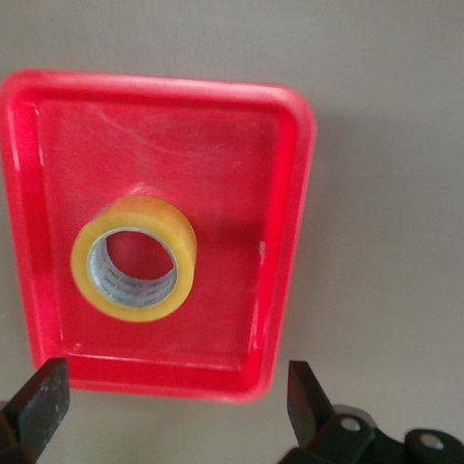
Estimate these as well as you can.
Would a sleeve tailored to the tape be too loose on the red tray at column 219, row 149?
no

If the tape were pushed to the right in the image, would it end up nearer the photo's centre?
yes

